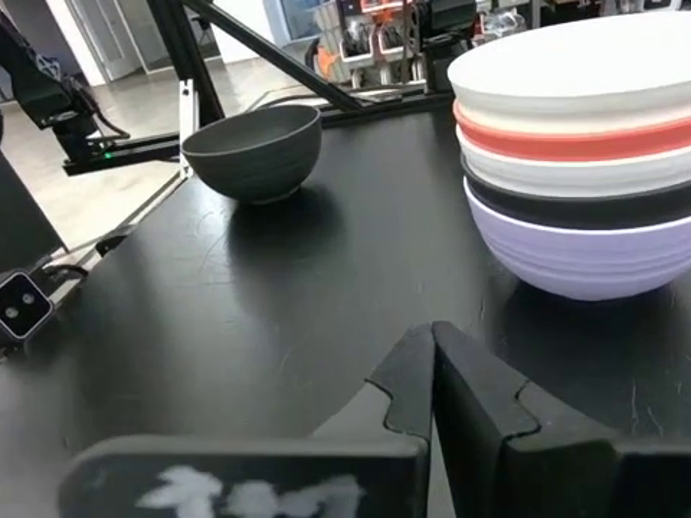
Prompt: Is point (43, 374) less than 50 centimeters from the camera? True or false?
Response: true

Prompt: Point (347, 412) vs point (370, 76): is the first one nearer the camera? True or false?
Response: true

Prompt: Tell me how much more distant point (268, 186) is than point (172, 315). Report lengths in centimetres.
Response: About 9.0 centimeters.

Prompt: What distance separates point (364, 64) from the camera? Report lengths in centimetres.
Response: Depth: 204.4 centimeters.

